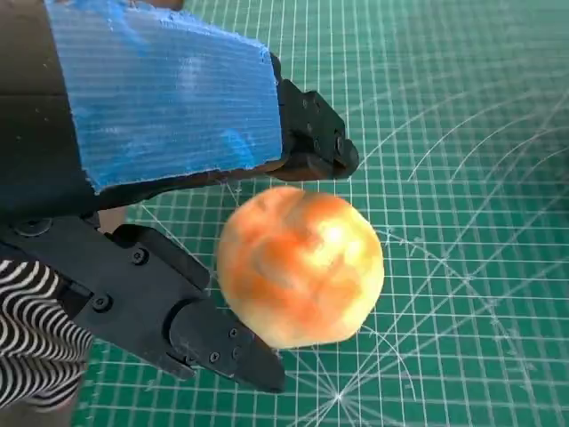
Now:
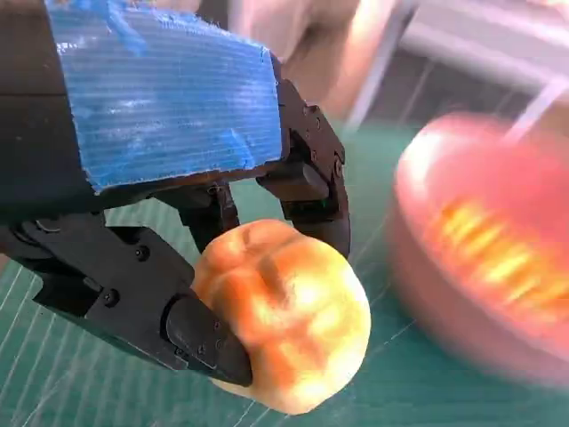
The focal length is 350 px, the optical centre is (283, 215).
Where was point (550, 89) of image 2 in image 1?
out of view
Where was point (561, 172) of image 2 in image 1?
out of view
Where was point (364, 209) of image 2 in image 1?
[531, 82]
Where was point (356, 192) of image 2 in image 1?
[518, 59]
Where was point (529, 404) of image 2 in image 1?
out of view
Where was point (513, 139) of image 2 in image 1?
out of view
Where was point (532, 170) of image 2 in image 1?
out of view
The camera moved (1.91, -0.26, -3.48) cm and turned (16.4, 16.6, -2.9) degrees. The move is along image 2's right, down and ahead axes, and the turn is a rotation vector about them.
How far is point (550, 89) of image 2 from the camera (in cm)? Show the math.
In image 1: out of view, so can't triangulate
Depth ≈ 101.1 cm
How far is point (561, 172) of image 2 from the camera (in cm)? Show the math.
In image 1: out of view, so can't triangulate
Depth ≈ 28.4 cm
